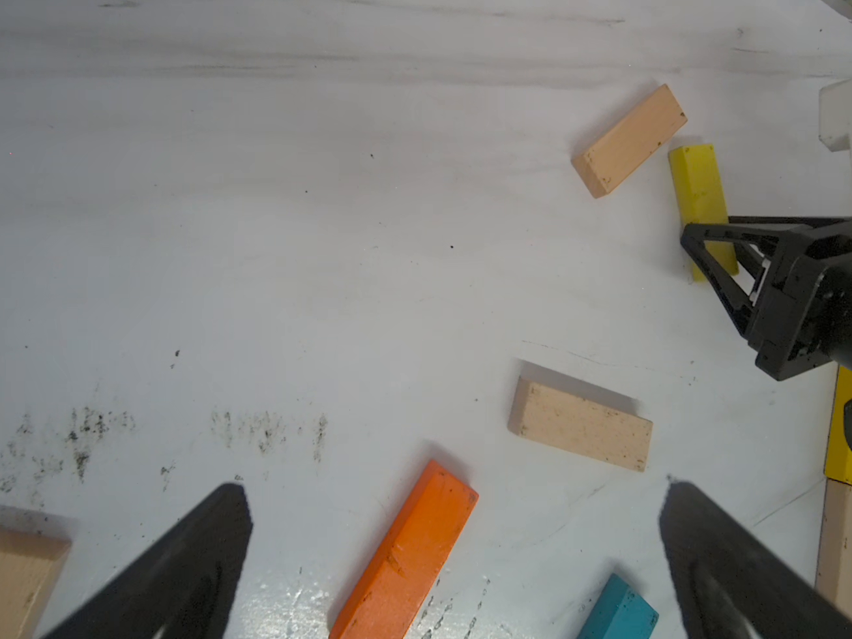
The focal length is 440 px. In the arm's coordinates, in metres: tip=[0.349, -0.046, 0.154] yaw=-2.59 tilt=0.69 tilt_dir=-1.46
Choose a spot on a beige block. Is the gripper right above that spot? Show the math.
Beige block: pixel (561, 420)
Spot straight below the gripper: (367, 405)
Offset right in the image: about 0.107 m
Offset up in the image: about -0.012 m
Image right, in the arm's axes = (cos(yaw), sin(yaw)) = (cos(-2.59), sin(-2.59)) = (-0.852, -0.524)
Image up, in the arm's axes = (-sin(yaw), cos(yaw)) = (0.524, -0.852)
Move = offset right * image right + offset up * image up = 0.107 * (-0.852, -0.524) + (-0.012) * (0.524, -0.852) = (-0.097, -0.046) m
New position = tip + move = (0.349, -0.046) + (-0.097, -0.046) = (0.252, -0.092) m
Distance to move = sqrt((-0.097)^2 + (-0.046)^2) = 0.107 m
Lined up (within 0.02 m)? 0.107 >= 0.02, so no
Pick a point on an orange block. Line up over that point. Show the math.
Orange block: pixel (400, 574)
Spot straight below the gripper: (367, 405)
Offset right in the image: about 0.017 m
Offset up in the image: about -0.074 m
Image right, in the arm's axes = (cos(yaw), sin(yaw)) = (cos(-2.59), sin(-2.59)) = (-0.852, -0.524)
Image up, in the arm's axes = (-sin(yaw), cos(yaw)) = (0.524, -0.852)
Move = offset right * image right + offset up * image up = 0.017 * (-0.852, -0.524) + (-0.074) * (0.524, -0.852) = (-0.053, 0.054) m
New position = tip + move = (0.349, -0.046) + (-0.053, 0.054) = (0.296, 0.008) m
Distance to move = sqrt((-0.053)^2 + 0.054^2) = 0.076 m
Lined up to begin with (within 0.02 m)? 0.076 >= 0.02, so no
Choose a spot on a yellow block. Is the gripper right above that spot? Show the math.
Yellow block: pixel (695, 172)
Spot straight below the gripper: (367, 405)
Offset right in the image: about 0.219 m
Offset up in the image: about 0.135 m
Image right, in the arm's axes = (cos(yaw), sin(yaw)) = (cos(-2.59), sin(-2.59)) = (-0.852, -0.524)
Image up, in the arm's axes = (-sin(yaw), cos(yaw)) = (0.524, -0.852)
Move = offset right * image right + offset up * image up = 0.219 * (-0.852, -0.524) + 0.135 * (0.524, -0.852) = (-0.116, -0.230) m
New position = tip + move = (0.349, -0.046) + (-0.116, -0.230) = (0.233, -0.276) m
Distance to move = sqrt((-0.116)^2 + (-0.230)^2) = 0.258 m
Lined up (within 0.02 m)? 0.258 >= 0.02, so no
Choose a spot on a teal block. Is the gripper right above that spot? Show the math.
Teal block: pixel (613, 637)
Spot straight below the gripper: (367, 405)
Offset right in the image: about 0.137 m
Offset up in the image: about -0.123 m
Image right, in the arm's axes = (cos(yaw), sin(yaw)) = (cos(-2.59), sin(-2.59)) = (-0.852, -0.524)
Image up, in the arm's axes = (-sin(yaw), cos(yaw)) = (0.524, -0.852)
Move = offset right * image right + offset up * image up = 0.137 * (-0.852, -0.524) + (-0.123) * (0.524, -0.852) = (-0.181, 0.033) m
New position = tip + move = (0.349, -0.046) + (-0.181, 0.033) = (0.168, -0.013) m
Distance to move = sqrt((-0.181)^2 + 0.033^2) = 0.184 m
Lined up (within 0.02 m)? 0.184 >= 0.02, so no
